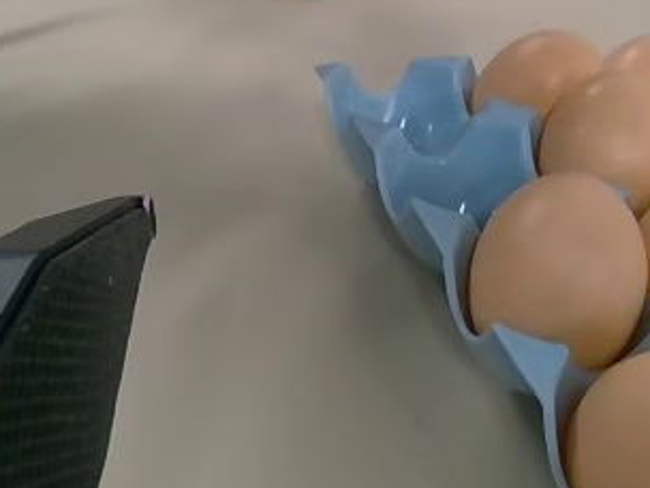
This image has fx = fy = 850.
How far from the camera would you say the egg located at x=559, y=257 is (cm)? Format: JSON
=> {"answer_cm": 19.7}
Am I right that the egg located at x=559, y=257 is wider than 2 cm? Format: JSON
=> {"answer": true}
